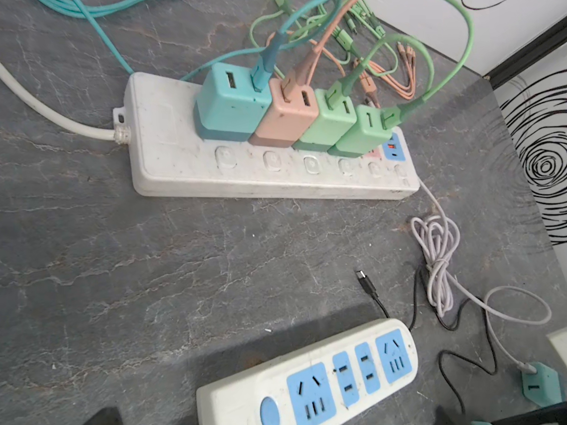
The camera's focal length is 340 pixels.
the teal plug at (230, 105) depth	0.215 m
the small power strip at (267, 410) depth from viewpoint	0.207 m
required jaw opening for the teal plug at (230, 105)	0.043 m
